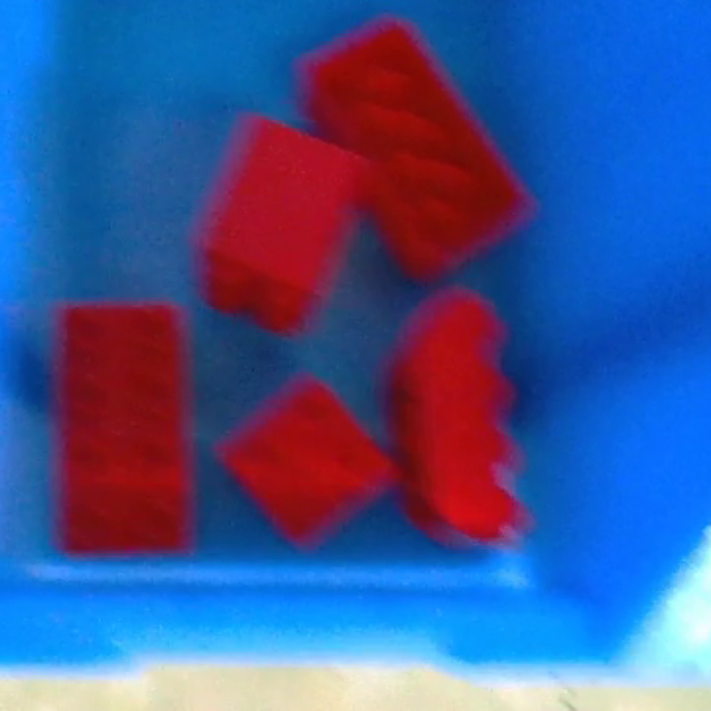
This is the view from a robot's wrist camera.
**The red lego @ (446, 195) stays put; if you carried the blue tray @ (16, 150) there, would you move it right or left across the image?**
right

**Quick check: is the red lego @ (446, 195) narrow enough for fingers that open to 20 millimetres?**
no

